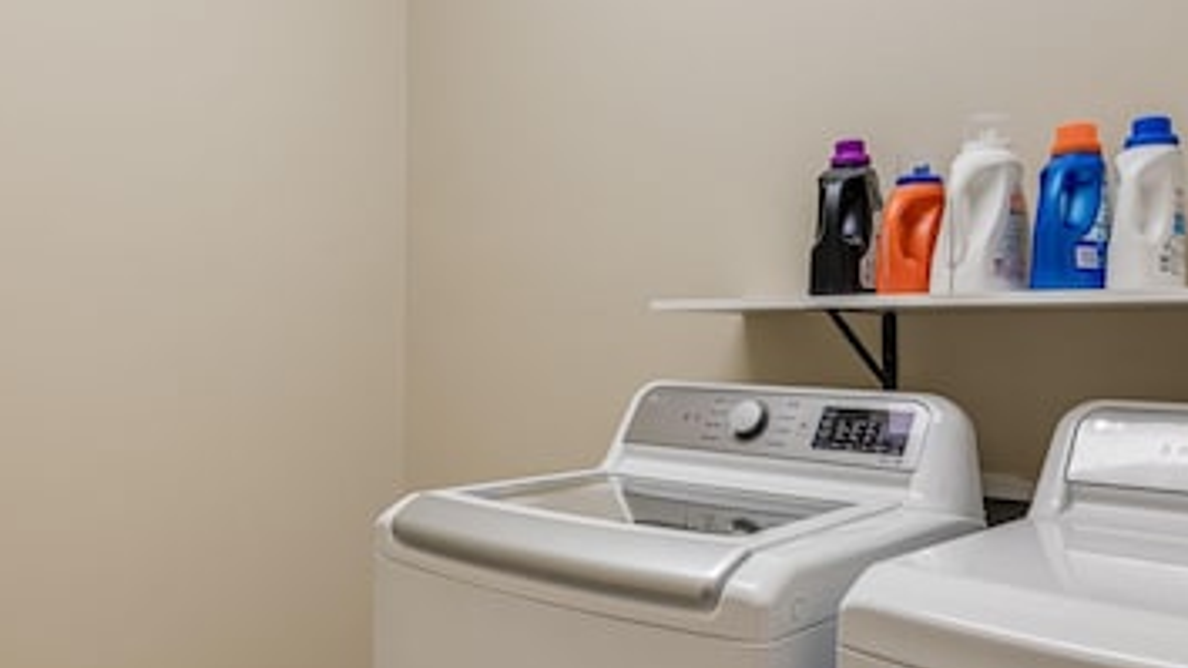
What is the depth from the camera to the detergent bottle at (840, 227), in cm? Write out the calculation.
Edges: (855, 138), (838, 296)
Actual size parallel to the image plane ≈ 26.8 cm
Size in the image = √((855 − 838)² + (296 − 138)²) = 159 px
Focal length ≈ 1040 px
Distance from the camera = focal length × actual size / size in the image = 1040 × 26.8 / 159 = 175.3 cm
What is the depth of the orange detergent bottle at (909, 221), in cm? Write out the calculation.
Edges: (920, 165), (898, 296)
Actual size parallel to the image plane ≈ 21.2 cm
Size in the image = √((920 − 898)² + (296 − 165)²) = 133 px
Distance from the camera = focal length × actual size / size in the image = 1040 × 21.2 / 133 = 165.8 cm
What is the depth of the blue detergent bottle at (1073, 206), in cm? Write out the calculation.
Edges: (1076, 121), (1067, 290)
Actual size parallel to the image plane ≈ 24.3 cm
Size in the image = √((1076 − 1067)² + (290 − 121)²) = 169 px
Distance from the camera = focal length × actual size / size in the image = 1040 × 24.3 / 169 = 149.5 cm
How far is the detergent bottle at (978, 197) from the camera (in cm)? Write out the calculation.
Edges: (985, 120), (976, 297)
Actual size parallel to the image plane ≈ 26.4 cm
Size in the image = √((985 − 976)² + (297 − 120)²) = 177 px
Distance from the camera = focal length × actual size / size in the image = 1040 × 26.4 / 177 = 155.1 cm
